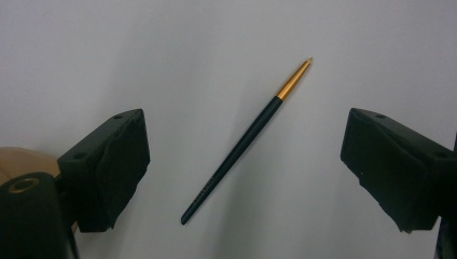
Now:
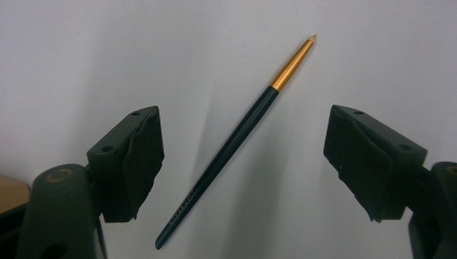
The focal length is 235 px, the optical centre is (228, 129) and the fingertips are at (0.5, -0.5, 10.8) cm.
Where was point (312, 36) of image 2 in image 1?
[309, 58]
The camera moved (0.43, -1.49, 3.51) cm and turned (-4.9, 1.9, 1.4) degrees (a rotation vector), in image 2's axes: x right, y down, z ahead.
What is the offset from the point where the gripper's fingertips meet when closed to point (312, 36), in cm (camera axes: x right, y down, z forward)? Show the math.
Same point in image 1: (309, 58)
Lens distortion: small
Corrected for the turn = (309, 58) rotated by (4.9, -1.9, -1.4) degrees = (301, 34)
Disparity in x = 301 - 312 = -11 px
Pixels from centre = 301 - 228 = 73 px
Depth = (focal length * move right - pixels from centre * move ahead) / disparity = (235 * 0.43 - 73 * 3.51) / (-11) = (101.05 - 256.23) / (-11) = -155.18 / (-11) = 14.1 cm
Right of the camera = (x - centre x) * depth / focal length = (312 - 228) * 14.1 / 235 = 5.0 cm
Down from the camera = (y - centre y) * depth / focal length = (36 - 129) * 14.1 / 235 = -5.6 cm
Offset = (right, down, depth) - fingertips = (5.0, -5.6, 14.1) - (0.5, -0.5, 10.8) = (4.5, -5.1, 3.3) cm
If I closed now, would that point be between the fingertips? no
